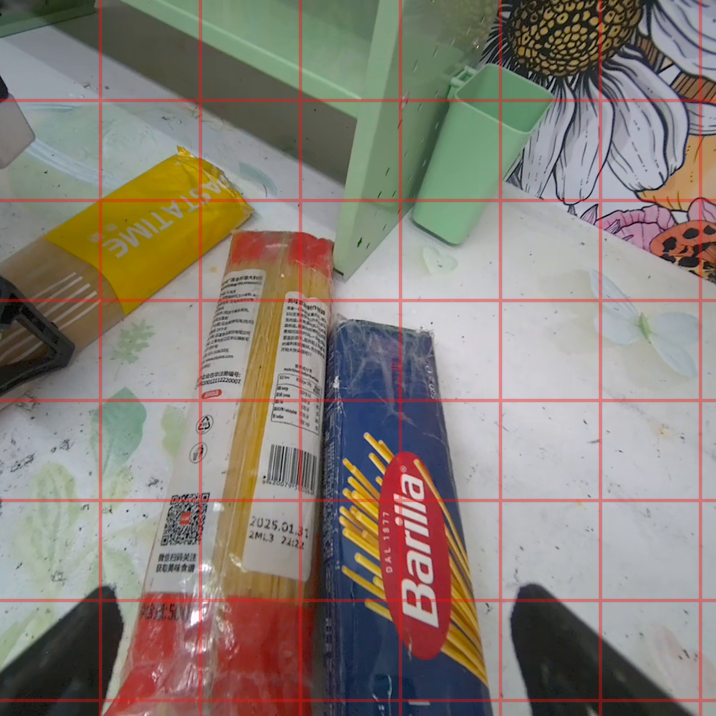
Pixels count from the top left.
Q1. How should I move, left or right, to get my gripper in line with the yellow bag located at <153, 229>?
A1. left

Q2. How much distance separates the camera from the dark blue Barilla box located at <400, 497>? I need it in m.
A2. 0.195 m

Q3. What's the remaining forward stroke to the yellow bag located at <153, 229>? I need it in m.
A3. 0.243 m

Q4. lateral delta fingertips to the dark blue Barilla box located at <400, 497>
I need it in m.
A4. 0.043 m to the right

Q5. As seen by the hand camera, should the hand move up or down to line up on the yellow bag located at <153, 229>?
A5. up

